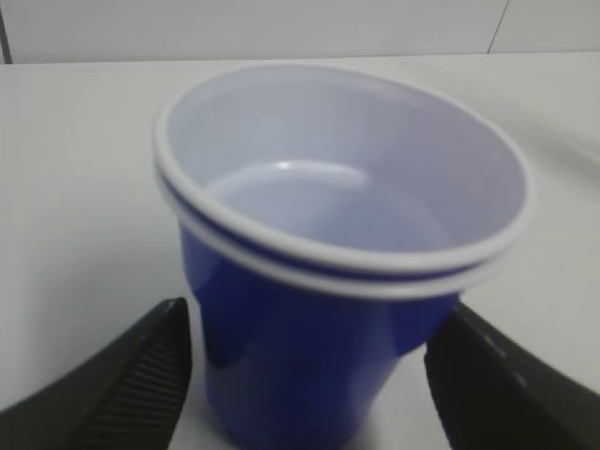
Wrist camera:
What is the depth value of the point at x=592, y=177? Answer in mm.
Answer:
287 mm
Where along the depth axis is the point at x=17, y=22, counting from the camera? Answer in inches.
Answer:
10.6 in
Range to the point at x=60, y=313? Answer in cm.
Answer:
15.5 cm
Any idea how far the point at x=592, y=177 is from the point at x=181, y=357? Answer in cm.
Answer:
27.9 cm
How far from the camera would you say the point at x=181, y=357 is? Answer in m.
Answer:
0.110 m
